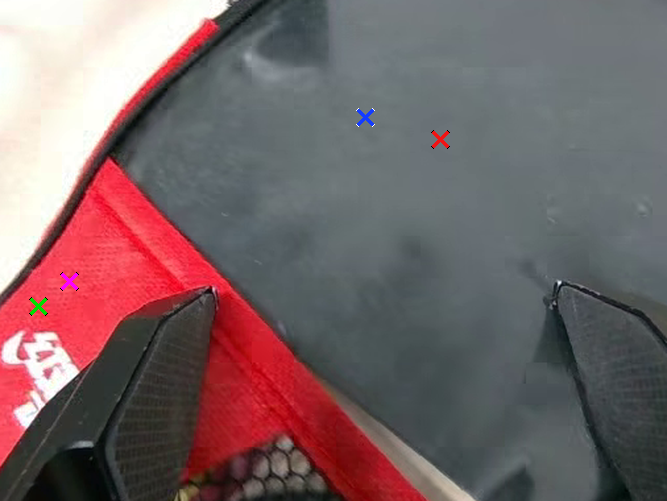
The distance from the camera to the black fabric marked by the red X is 11.9cm.
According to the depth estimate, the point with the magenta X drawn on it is 10.9cm from the camera.
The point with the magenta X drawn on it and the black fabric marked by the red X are 8.7cm apart.
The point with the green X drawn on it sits 10.8cm from the camera.
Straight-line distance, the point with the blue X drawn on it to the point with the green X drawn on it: 8.4cm.
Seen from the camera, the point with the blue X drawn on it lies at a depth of 12.4cm.
